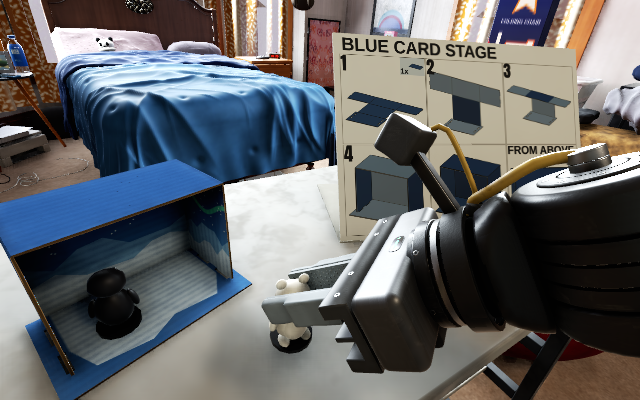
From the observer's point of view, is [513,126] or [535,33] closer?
[513,126]

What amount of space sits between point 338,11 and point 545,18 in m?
2.595

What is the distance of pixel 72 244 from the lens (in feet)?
1.015

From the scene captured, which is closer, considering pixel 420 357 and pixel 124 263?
pixel 420 357

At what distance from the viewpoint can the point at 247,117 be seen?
5.890ft

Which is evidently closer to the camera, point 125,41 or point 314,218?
point 314,218

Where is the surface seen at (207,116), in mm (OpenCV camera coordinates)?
(-588, -436, 1656)

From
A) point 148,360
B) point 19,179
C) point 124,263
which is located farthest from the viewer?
point 19,179

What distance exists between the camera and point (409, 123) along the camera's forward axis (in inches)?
6.95

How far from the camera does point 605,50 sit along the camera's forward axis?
2185 millimetres

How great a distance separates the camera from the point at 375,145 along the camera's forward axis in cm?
19.2

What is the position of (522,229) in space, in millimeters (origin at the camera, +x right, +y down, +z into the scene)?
(98, 14, 154)

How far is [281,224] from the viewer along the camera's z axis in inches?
19.24

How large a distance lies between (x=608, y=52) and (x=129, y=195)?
119.60 inches

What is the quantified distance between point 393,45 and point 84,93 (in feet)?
6.600

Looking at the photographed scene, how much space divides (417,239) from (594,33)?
2.989 metres

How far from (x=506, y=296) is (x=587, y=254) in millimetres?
40

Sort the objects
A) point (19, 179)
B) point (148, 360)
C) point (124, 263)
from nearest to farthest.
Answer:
point (148, 360)
point (124, 263)
point (19, 179)

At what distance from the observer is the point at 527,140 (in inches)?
20.16

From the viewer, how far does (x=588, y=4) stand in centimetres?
217.5

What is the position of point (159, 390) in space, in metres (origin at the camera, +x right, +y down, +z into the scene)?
(-0.132, 0.156, 0.260)

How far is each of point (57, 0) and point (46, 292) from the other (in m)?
3.388

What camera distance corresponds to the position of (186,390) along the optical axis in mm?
261
